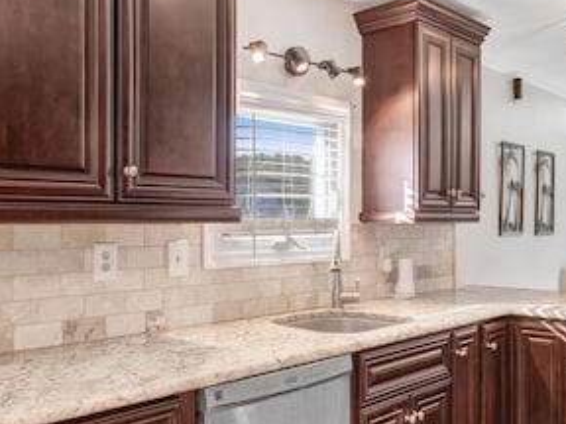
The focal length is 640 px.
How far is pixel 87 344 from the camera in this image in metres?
2.12

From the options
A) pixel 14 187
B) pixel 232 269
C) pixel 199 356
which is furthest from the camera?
pixel 232 269

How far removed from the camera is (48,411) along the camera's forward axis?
138 centimetres

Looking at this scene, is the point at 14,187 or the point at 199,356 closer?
the point at 14,187

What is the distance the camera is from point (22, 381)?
5.27 ft

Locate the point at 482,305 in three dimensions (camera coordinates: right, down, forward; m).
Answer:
(0.94, 0.45, 3.03)

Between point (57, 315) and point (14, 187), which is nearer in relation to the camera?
point (14, 187)

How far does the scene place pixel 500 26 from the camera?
3909 millimetres

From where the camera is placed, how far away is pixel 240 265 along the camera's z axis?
8.88 ft

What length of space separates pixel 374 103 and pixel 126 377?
2113 mm

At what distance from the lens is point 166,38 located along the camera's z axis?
201 cm

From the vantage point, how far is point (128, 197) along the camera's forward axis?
189 centimetres

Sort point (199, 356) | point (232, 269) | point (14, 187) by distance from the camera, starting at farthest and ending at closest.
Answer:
point (232, 269), point (199, 356), point (14, 187)

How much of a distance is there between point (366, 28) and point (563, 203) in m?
2.90

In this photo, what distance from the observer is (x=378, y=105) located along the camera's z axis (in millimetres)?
3296

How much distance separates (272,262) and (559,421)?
4.99 ft

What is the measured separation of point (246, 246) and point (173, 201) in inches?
31.2

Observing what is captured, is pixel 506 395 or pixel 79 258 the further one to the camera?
pixel 506 395

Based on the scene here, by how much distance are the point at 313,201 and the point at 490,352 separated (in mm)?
1084

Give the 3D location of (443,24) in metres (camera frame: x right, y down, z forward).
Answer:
(0.80, -0.93, 3.32)

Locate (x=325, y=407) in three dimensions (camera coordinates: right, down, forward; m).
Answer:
(0.14, 0.64, 2.04)

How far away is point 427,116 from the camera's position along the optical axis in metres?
3.22

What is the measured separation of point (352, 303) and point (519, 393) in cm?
90
